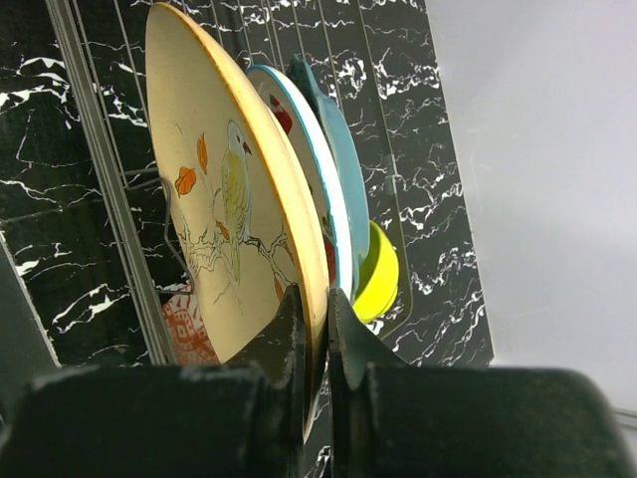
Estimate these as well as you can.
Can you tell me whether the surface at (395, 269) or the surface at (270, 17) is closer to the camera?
The surface at (395, 269).
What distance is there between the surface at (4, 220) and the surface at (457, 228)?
67.7 cm.
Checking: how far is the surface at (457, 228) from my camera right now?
74.5 cm.
